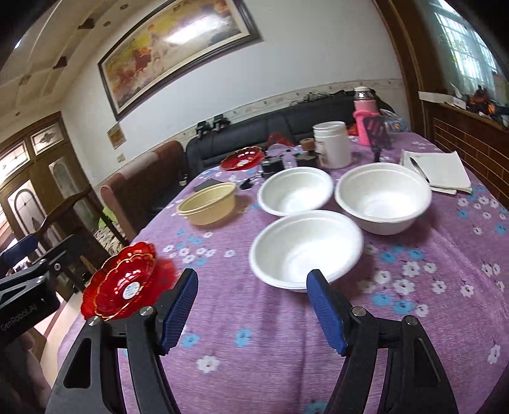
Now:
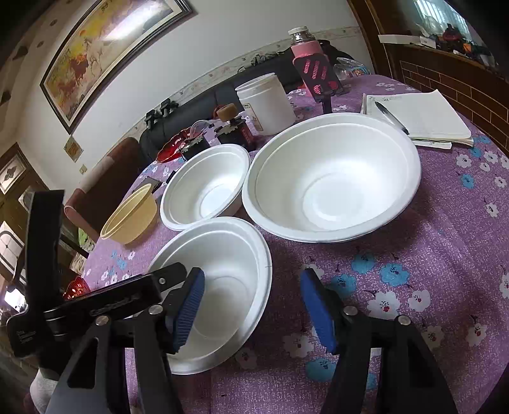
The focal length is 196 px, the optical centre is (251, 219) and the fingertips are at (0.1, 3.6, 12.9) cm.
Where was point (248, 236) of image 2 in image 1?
[343, 221]
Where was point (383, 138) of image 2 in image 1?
[413, 182]
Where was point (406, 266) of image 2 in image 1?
[422, 251]
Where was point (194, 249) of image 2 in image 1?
[295, 228]
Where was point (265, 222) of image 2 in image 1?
[356, 213]
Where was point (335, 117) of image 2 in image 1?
[387, 165]
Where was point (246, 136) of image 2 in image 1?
[318, 165]
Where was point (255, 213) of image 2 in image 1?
[349, 208]
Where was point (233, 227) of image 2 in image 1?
[331, 216]
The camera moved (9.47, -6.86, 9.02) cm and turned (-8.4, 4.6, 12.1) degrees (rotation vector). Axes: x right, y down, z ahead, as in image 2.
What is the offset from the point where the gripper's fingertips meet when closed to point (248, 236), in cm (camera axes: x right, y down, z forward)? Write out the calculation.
Match in image 1: (343, 221)
Lens distortion: too large to triangulate
Depth by eye ≈ 14.4 cm
Right of the camera = (x - centre x) × depth / focal length = (248 - 251) × 14.4 / 196 = -0.2 cm
Down from the camera = (y - centre y) × depth / focal length = (236 - 219) × 14.4 / 196 = 1.2 cm
Offset = (right, down, depth) - fingertips = (-0.2, 1.2, 14.4) - (0.1, 3.6, 12.9) = (-0.3, -2.4, 1.5) cm
Would the fingertips close on that exact spot? no
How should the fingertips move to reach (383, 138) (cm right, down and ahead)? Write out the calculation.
Match in image 1: (413, 182)
Lens distortion: too large to triangulate
Depth by eye ≈ 13.8 cm
Right of the camera ≈ 12.2 cm
Down from the camera ≈ -7.5 cm
Offset = (right, down, depth) - fingertips = (12.2, -7.5, 13.8) - (0.1, 3.6, 12.9) = (12.1, -11.1, 0.9) cm
Would the fingertips close on that exact spot? no
